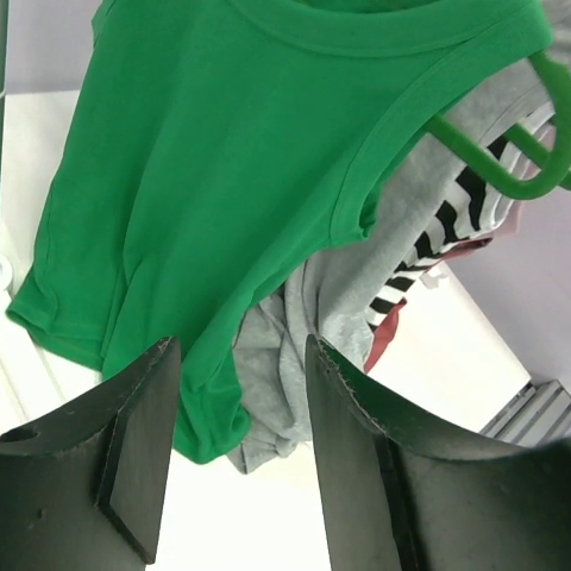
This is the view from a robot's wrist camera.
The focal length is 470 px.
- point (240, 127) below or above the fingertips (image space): above
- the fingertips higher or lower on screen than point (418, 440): higher
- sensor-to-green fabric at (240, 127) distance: 0.314m
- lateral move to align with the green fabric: 0.001m to the left
